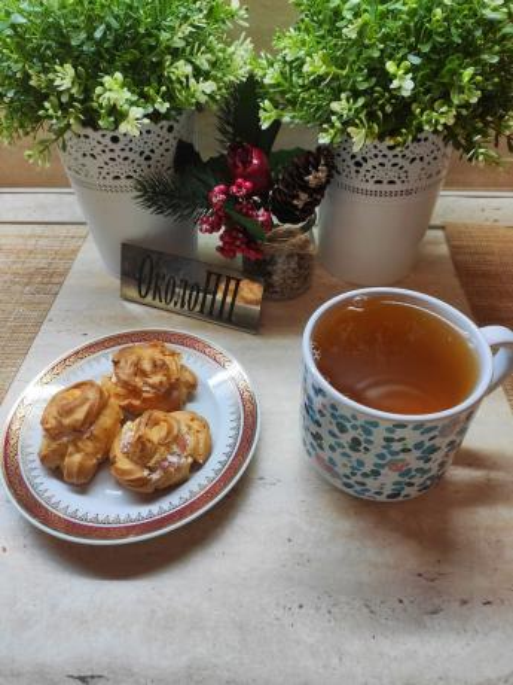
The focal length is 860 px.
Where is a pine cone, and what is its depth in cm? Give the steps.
Pixel: (302, 185)
Edges: (280, 221), (329, 148)
Apparent size = √((329 - 280)² + (221 - 148)²) = 88 px
Real size ≈ 5.2 cm
Distance from the camera = focal length × real size / apparent size = 860 × 5.2 / 88 = 50.8 cm
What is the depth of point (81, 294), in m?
0.58
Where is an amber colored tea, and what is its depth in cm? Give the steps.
Pixel: (394, 356)
Edges: (314, 332), (476, 380)
Apparent size = √((476 - 314)² + (380 - 332)²) = 169 px
Real size ≈ 8.6 cm
Distance from the camera = focal length × real size / apparent size = 860 × 8.6 / 169 = 43.8 cm
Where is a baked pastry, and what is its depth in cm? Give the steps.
Pixel: (79, 431)
Edges: (66, 481), (92, 381)
Apparent size = √((92 - 66)² + (481 - 381)²) = 103 px
Real size ≈ 5.4 cm
Distance from the camera = focal length × real size / apparent size = 860 × 5.4 / 103 = 45.1 cm
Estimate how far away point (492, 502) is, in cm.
45.4
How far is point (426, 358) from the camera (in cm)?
44.4
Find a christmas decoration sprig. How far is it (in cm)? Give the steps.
Pixel: (241, 180)
Edges: (140, 203), (333, 160)
Apparent size = √((333 - 140)² + (203 - 160)²) = 198 px
Real size ≈ 12.1 cm
Distance from the camera = focal length × real size / apparent size = 860 × 12.1 / 198 = 52.6 cm
